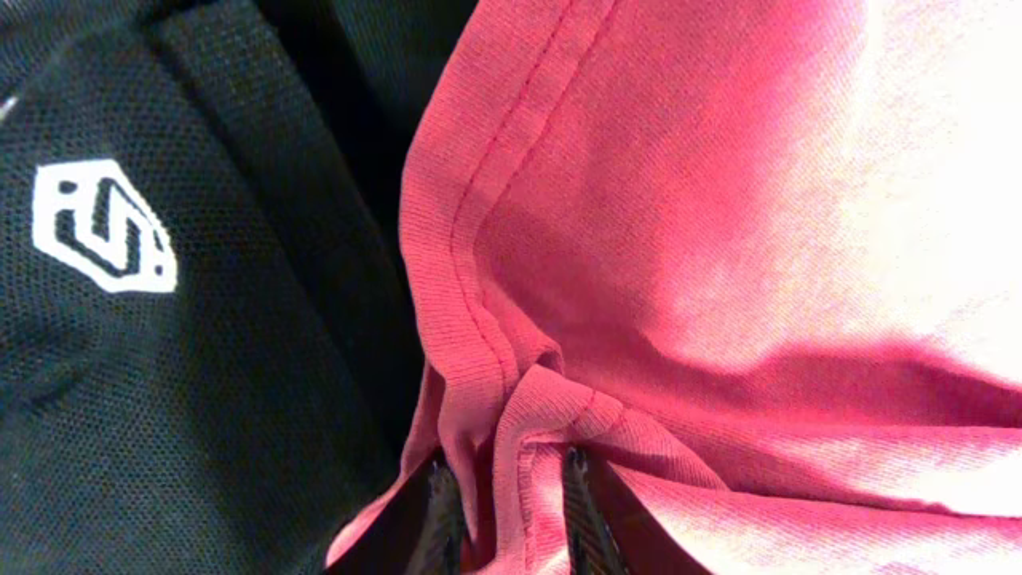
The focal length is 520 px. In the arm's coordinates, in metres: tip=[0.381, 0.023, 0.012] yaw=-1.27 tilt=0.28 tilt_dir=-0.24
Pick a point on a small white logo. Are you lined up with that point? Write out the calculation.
Small white logo: pixel (98, 229)
Where the gripper would land: (509, 471)
Gap right in the picture: about -0.060 m
Gap up in the picture: about 0.045 m
Picture right, in the arm's axes = (cos(yaw), sin(yaw)) = (cos(-1.27), sin(-1.27)) = (0.296, -0.955)
Picture up, in the arm's axes = (-sin(yaw), cos(yaw)) = (0.955, 0.296)
Move = gap right * picture right + gap up * picture up = -0.060 * (0.296, -0.955) + 0.045 * (0.955, 0.296) = (0.025, 0.071) m
New position = tip + move = (0.381, 0.023) + (0.025, 0.071) = (0.406, 0.094) m
Length of the move = sqrt(0.025^2 + 0.071^2) = 0.075 m
Lined up (within 0.02 m)? 0.075 >= 0.02, so no
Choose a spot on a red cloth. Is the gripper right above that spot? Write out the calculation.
Red cloth: pixel (711, 230)
Where the gripper would land: (509, 471)
Gap right in the picture: about 0.041 m
Gap up in the picture: about 0.043 m
Picture right, in the arm's axes = (cos(yaw), sin(yaw)) = (cos(-1.27), sin(-1.27)) = (0.296, -0.955)
Picture up, in the arm's axes = (-sin(yaw), cos(yaw)) = (0.955, 0.296)
Move = gap right * picture right + gap up * picture up = 0.041 * (0.296, -0.955) + 0.043 * (0.955, 0.296) = (0.053, -0.026) m
New position = tip + move = (0.381, 0.023) + (0.053, -0.026) = (0.434, -0.003) m
Length of the move = sqrt(0.053^2 + (-0.026)^2) = 0.059 m
Lined up (within 0.02 m)? 0.059 >= 0.02, so no
